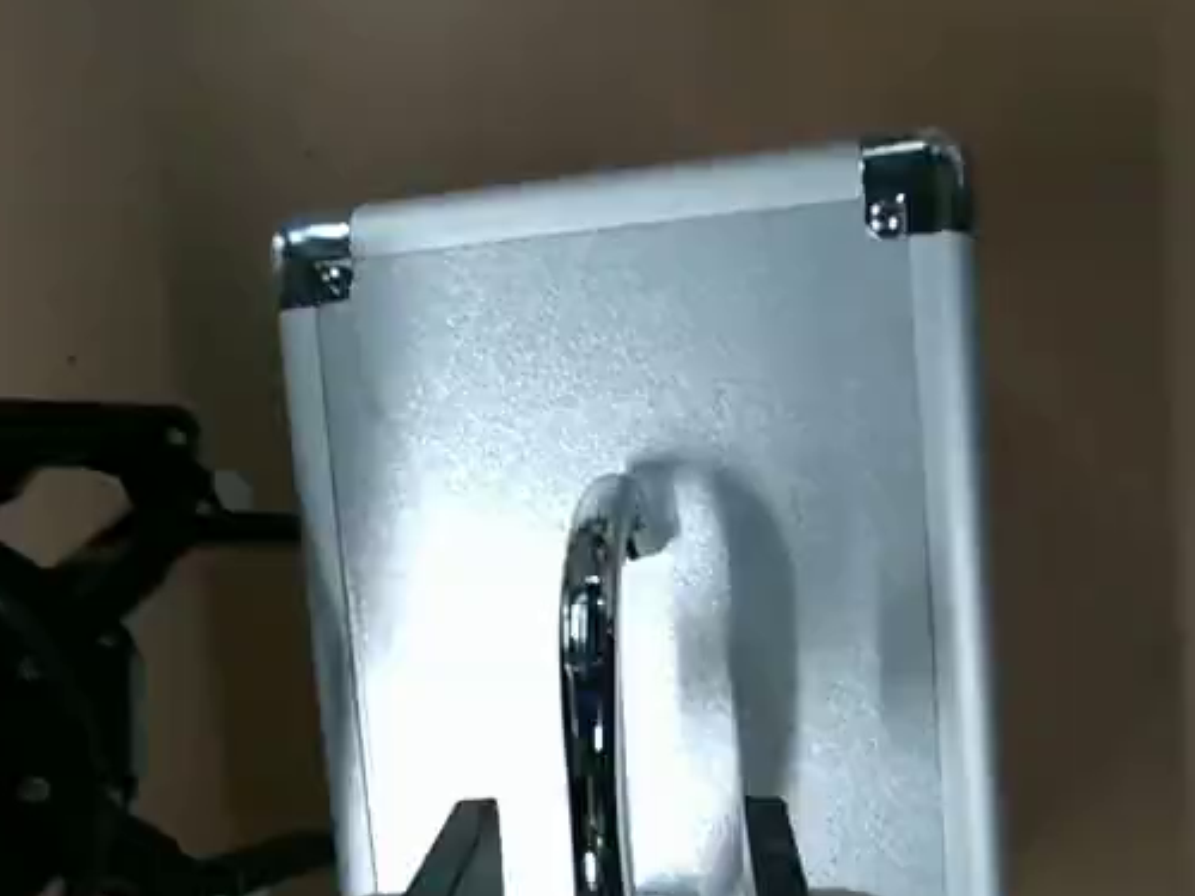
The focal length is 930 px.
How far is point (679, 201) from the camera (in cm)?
19.3
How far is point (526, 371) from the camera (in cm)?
20.1
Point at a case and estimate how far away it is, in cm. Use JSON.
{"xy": [734, 342], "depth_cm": 19.5}
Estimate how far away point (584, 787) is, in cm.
15.6
